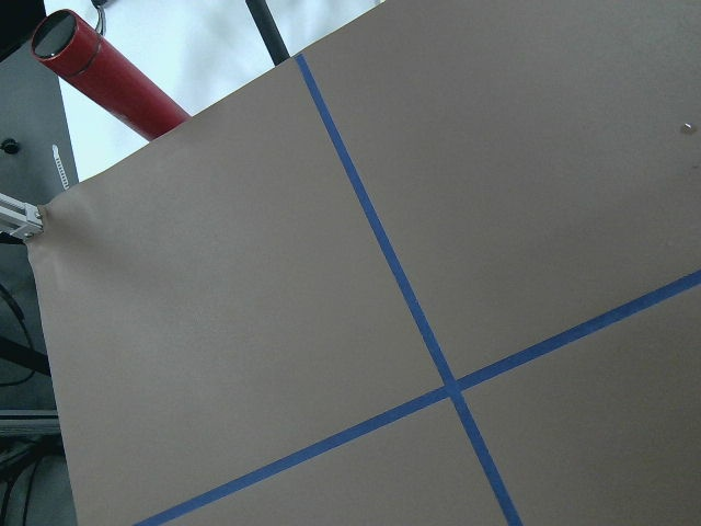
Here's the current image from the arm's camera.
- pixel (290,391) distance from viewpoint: 475 millimetres
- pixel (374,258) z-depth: 483 millimetres
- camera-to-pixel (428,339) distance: 448 millimetres
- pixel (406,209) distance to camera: 486 millimetres
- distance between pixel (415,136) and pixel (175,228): 279 millimetres
